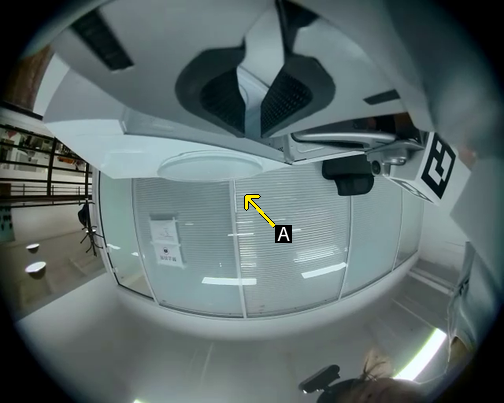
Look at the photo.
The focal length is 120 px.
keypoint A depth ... 0.922 m
